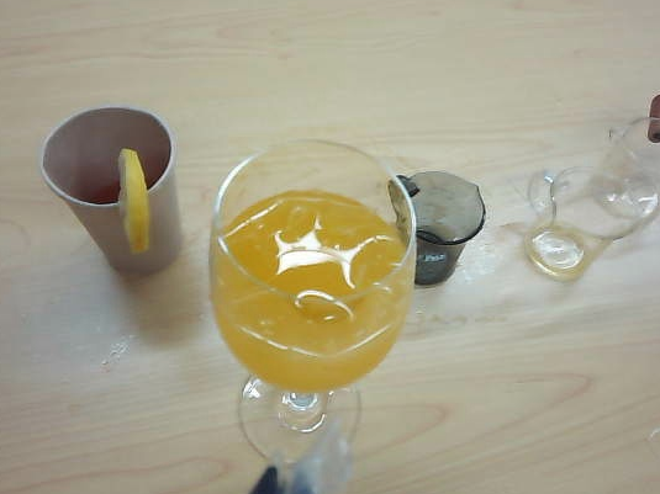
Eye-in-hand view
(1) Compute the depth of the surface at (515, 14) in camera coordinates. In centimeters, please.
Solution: 57.7
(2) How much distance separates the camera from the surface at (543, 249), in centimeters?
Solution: 41.8
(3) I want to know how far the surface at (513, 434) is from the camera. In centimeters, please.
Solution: 34.2
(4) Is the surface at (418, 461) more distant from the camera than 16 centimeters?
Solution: Yes.
